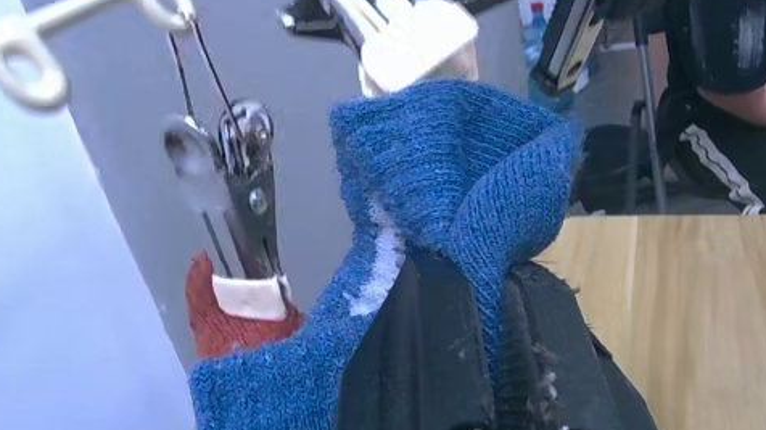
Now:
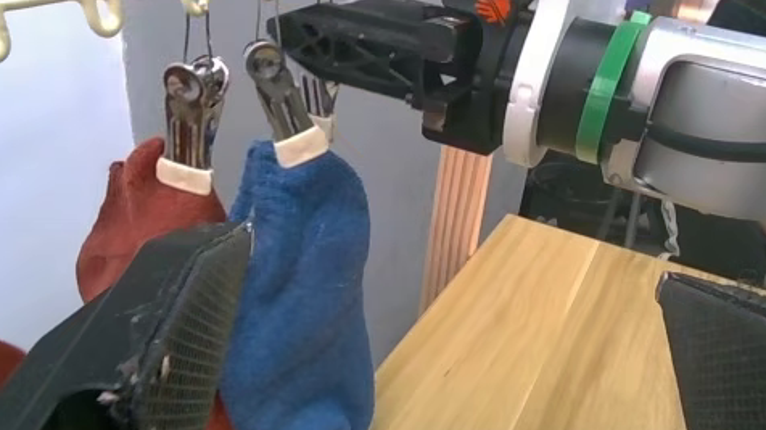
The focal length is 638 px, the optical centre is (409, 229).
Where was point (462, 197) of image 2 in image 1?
hidden
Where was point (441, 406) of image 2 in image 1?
out of view
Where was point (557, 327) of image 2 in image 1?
[625, 329]
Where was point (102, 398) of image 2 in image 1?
on the gripper
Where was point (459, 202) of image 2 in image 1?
hidden
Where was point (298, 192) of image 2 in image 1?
moved
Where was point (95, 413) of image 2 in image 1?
on the gripper
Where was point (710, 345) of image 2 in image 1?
on the gripper
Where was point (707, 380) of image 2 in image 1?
on the gripper
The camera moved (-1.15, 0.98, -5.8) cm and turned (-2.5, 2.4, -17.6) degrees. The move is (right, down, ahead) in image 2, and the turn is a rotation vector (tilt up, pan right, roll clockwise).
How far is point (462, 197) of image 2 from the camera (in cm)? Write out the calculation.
Same point in image 1: hidden, so can't triangulate
Depth by eye ≈ 52.1 cm
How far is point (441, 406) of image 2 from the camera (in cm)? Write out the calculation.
Same point in image 1: out of view, so can't triangulate
Depth by eye ≈ 39.3 cm
